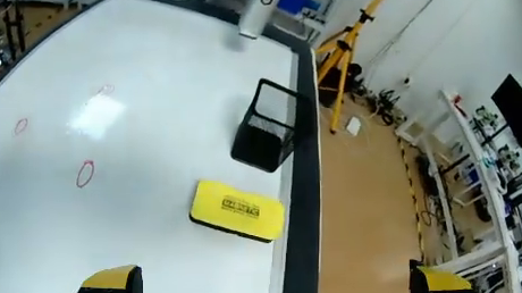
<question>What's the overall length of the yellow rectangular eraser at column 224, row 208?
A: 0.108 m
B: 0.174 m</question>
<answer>A</answer>
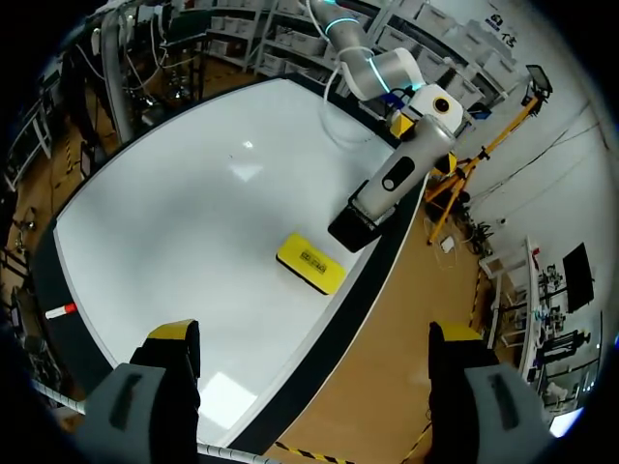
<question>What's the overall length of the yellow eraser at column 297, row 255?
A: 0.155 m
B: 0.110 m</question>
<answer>B</answer>
